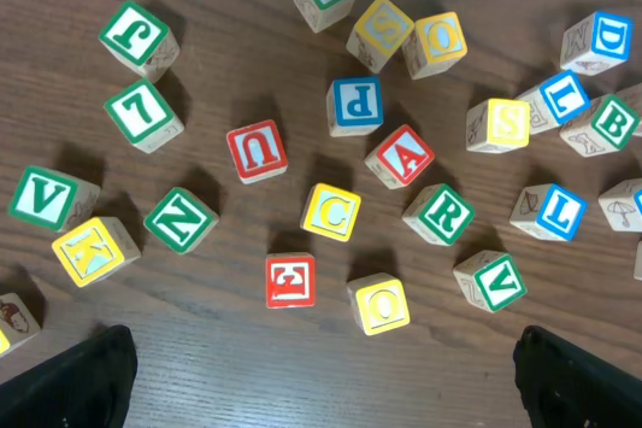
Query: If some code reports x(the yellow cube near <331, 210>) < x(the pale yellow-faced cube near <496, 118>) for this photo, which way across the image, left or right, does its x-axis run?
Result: right
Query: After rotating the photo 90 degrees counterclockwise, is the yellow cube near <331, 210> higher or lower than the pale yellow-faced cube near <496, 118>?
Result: lower
